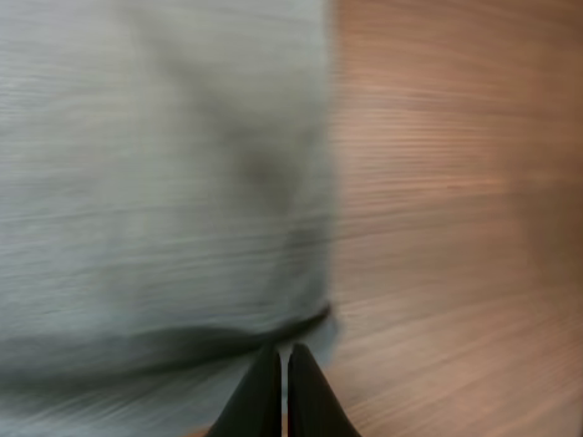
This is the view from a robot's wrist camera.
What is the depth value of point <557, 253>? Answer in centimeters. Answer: 34.0cm.
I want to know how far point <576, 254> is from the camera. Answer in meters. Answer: Point <576, 254> sits about 0.358m away.
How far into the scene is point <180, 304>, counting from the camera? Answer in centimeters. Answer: It's roughly 16.7cm from the lens.
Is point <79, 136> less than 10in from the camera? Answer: yes
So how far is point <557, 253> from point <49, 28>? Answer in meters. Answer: Estimated: 0.380m.
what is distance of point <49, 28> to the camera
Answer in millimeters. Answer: 126mm from the camera.
